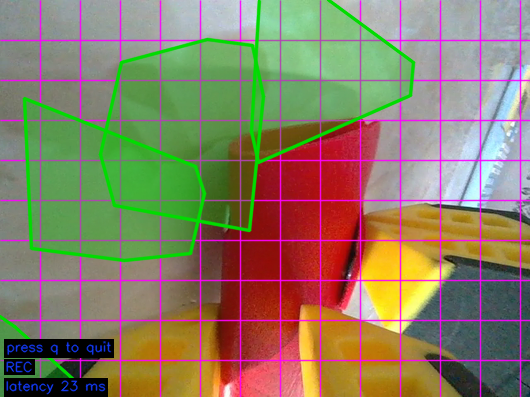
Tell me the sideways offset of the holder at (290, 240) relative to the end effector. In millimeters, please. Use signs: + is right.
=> 7
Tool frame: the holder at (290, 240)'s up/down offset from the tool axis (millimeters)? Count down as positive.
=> -29
